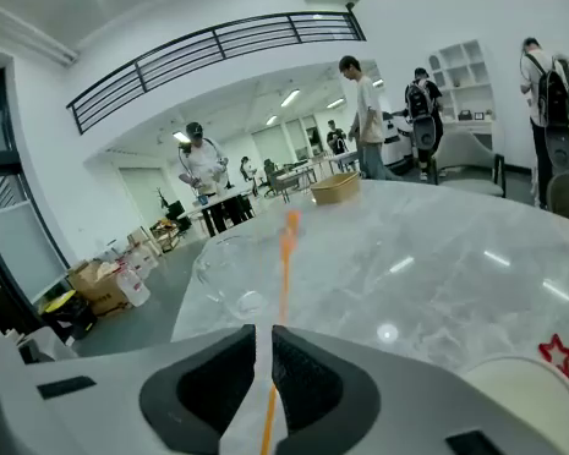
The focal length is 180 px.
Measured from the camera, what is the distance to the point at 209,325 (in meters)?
0.244

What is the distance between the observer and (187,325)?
256 millimetres

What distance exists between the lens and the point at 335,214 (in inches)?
19.00

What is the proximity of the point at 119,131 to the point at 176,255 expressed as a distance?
8.466 ft

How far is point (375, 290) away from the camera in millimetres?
224

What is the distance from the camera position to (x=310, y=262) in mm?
326

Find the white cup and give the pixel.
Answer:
(528, 411)

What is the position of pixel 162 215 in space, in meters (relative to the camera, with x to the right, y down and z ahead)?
(-3.732, -0.392, 4.946)

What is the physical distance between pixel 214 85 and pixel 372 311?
3.610 meters

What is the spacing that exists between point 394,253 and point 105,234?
12.958 feet

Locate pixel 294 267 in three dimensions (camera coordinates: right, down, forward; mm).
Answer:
(18, 71, 327)

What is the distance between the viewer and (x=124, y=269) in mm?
1653

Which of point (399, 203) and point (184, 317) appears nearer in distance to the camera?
point (184, 317)

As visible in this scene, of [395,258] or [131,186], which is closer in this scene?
[395,258]

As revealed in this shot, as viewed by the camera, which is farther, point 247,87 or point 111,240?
point 247,87

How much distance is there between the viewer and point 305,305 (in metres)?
0.239

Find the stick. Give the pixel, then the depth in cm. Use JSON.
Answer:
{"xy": [282, 290], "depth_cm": 28.0}

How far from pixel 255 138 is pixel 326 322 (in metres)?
5.749

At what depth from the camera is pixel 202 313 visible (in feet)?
0.905
